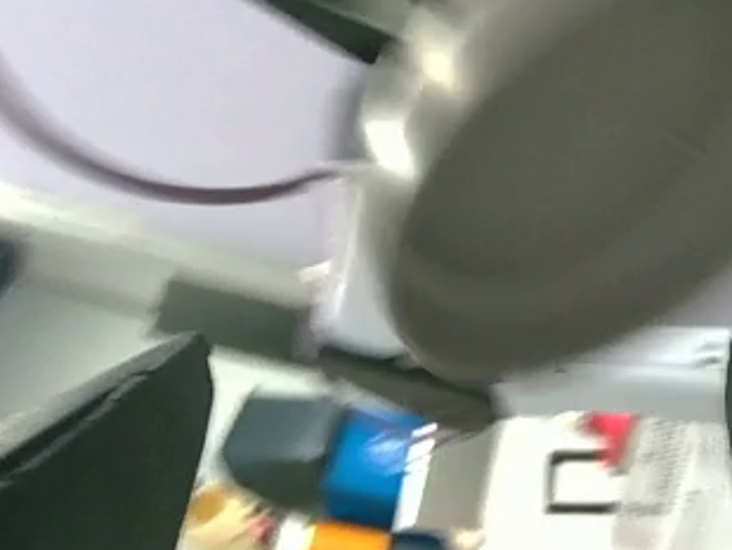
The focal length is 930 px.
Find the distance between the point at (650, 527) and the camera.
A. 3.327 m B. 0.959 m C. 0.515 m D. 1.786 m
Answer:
B
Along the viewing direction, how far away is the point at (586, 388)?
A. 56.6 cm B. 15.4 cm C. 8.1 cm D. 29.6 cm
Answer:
A
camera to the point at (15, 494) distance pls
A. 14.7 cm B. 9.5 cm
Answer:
B
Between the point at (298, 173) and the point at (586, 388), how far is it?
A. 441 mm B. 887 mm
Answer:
A
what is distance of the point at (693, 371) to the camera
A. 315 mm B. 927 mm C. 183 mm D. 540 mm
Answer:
D
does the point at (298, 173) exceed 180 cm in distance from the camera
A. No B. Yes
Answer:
A
